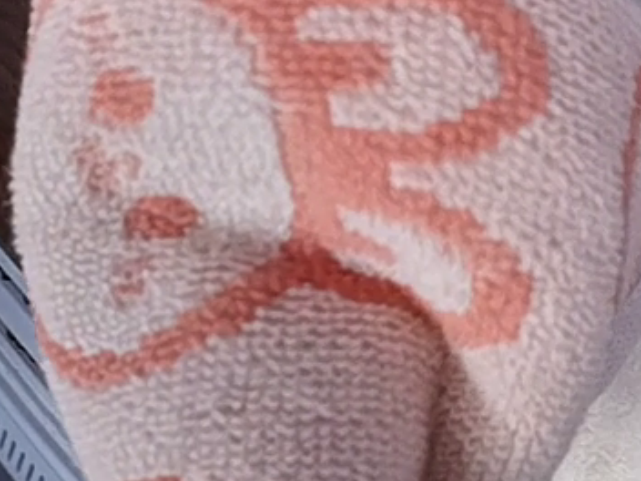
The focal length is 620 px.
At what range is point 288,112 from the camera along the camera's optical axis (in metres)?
0.058

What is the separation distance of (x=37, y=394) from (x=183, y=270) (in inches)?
13.47

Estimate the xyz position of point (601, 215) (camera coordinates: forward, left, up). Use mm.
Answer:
(59, -29, 3)

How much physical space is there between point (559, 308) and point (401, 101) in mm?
26

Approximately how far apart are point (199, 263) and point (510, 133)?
0.108 feet

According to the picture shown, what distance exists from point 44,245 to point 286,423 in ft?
0.111

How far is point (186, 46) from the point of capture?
5.8 centimetres

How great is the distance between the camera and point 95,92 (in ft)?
0.201

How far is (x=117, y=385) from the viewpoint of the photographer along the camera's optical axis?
5.9 cm

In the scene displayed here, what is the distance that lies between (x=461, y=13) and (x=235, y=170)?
0.088 ft

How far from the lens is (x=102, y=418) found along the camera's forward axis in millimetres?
59

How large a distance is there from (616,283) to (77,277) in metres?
0.058

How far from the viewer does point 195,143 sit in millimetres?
61

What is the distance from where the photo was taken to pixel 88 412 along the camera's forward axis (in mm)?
60

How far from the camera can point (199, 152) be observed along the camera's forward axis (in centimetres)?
6.2

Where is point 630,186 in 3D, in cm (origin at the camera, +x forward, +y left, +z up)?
(6.1, -3.4, 0.6)

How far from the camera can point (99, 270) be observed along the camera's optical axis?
0.205 ft

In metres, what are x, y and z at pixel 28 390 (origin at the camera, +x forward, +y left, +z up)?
(0.352, 0.184, -0.095)
